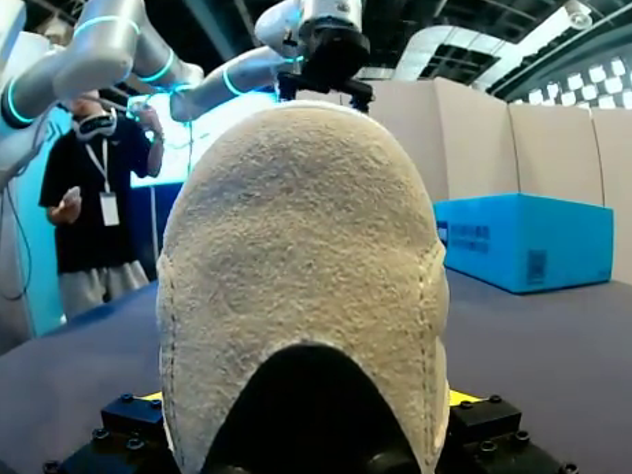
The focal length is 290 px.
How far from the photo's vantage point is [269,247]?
0.064 meters

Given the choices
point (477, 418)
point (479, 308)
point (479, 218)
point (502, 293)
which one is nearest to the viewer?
point (477, 418)

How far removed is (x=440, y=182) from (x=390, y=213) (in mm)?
1888

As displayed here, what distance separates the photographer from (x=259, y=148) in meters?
0.070

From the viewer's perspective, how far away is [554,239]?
0.324 m

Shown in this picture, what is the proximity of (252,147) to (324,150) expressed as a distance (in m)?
0.018

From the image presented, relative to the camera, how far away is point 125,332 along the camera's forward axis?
26.2 cm

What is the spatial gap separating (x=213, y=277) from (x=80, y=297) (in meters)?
1.086

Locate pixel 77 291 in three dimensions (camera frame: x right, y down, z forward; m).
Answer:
(-0.849, 0.156, 0.756)

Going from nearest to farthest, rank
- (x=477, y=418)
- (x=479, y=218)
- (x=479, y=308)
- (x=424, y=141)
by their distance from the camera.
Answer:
(x=477, y=418), (x=479, y=308), (x=479, y=218), (x=424, y=141)

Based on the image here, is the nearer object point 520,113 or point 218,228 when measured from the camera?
point 218,228

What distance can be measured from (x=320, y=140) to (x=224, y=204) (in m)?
0.028

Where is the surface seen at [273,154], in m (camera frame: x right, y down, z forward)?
(-0.010, -0.021, 0.069)

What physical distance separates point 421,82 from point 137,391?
2158 mm

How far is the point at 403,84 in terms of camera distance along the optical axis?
5.792ft

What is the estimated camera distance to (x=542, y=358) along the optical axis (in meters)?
0.157

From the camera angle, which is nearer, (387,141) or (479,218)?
(387,141)

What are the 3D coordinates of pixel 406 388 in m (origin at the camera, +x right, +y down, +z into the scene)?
(0.021, 0.034, 0.057)

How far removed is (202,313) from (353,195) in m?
0.045

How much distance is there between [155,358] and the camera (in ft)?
0.666

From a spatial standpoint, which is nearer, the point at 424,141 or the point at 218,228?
the point at 218,228

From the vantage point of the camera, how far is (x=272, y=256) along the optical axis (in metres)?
0.064

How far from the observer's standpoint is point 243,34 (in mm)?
3671
